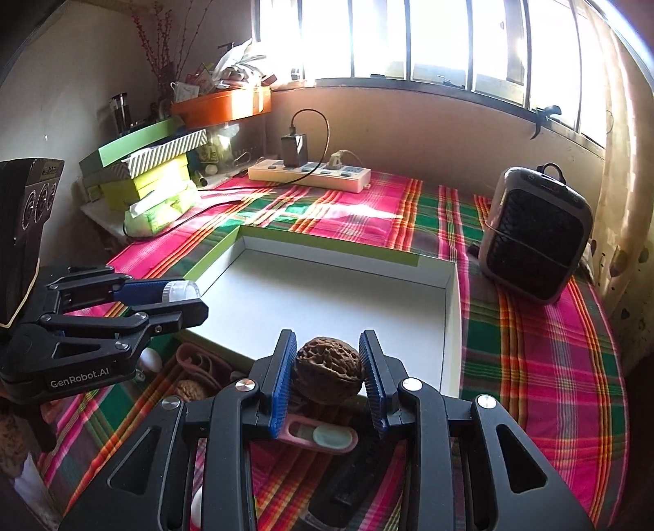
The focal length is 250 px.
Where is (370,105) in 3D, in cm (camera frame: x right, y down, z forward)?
(10.6, -39.2, 48.4)

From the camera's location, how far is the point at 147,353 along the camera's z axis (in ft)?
0.534

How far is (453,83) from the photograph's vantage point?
0.384m

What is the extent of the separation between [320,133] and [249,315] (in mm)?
539

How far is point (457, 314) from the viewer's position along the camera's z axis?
0.170m

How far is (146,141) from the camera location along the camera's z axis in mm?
396

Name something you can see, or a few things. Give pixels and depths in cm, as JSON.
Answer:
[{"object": "power strip", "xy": [309, 174], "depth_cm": 43.5}, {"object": "brown walnut", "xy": [328, 375], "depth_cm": 9.6}, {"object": "pink clip", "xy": [317, 436], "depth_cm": 12.3}, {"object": "small heater", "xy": [536, 241], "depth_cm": 17.9}]

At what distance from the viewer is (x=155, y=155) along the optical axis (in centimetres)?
36.0

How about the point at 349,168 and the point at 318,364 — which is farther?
the point at 349,168

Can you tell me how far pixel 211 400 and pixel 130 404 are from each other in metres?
0.163

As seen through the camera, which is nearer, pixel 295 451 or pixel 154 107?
pixel 295 451

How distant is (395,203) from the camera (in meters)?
0.390

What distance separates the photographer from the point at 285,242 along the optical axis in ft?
0.899

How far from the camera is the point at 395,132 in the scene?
0.497 meters

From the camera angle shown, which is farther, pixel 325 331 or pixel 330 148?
pixel 330 148

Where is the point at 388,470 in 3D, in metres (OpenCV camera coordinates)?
(0.040, 0.124, 0.120)

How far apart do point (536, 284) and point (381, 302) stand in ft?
0.560

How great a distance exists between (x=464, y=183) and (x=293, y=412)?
0.559m
